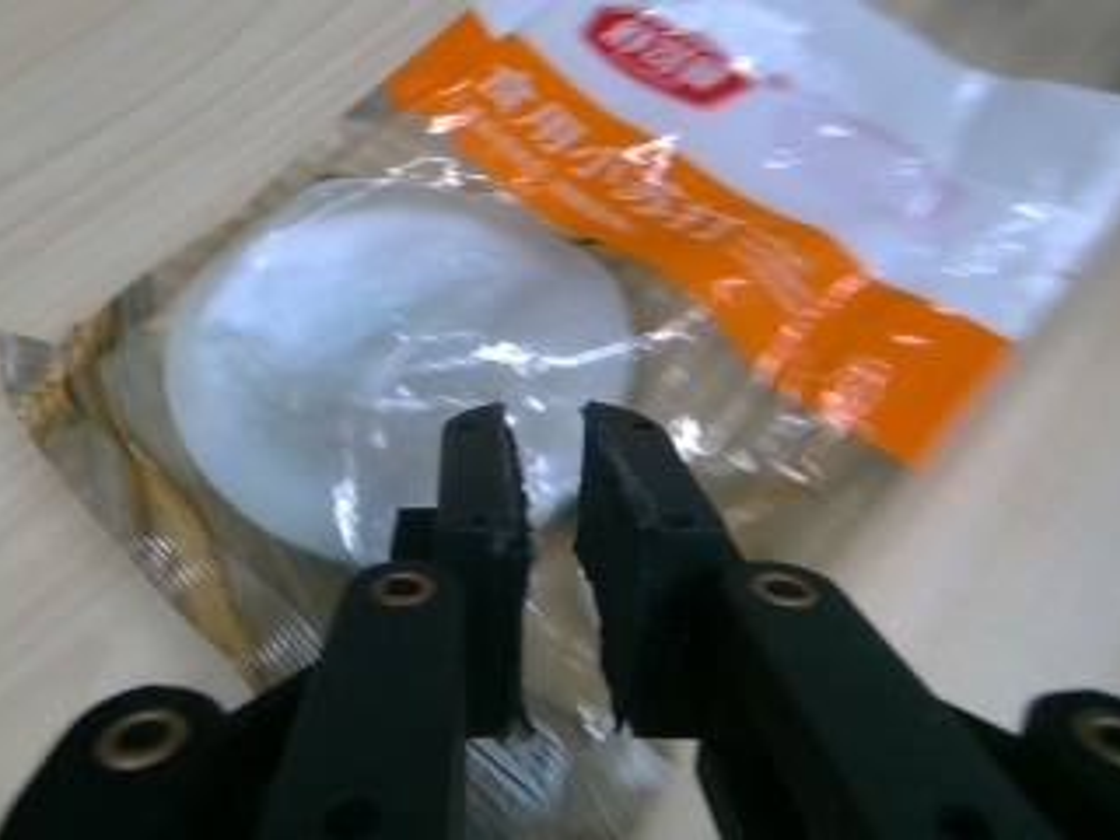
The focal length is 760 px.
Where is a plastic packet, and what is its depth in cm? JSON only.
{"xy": [708, 215], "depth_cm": 16.9}
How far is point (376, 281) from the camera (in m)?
0.155
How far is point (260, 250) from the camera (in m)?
0.159
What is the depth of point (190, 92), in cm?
21.2
